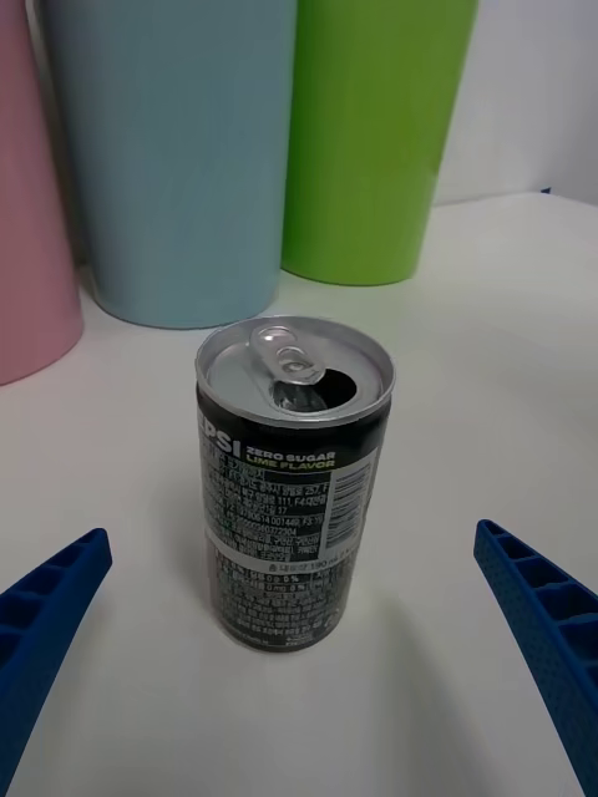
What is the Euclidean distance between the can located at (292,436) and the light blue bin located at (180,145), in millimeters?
243
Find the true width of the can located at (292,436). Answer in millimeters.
47
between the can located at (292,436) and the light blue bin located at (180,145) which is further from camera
light blue bin
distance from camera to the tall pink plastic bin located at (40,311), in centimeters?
28.7
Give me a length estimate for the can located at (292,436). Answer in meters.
0.109
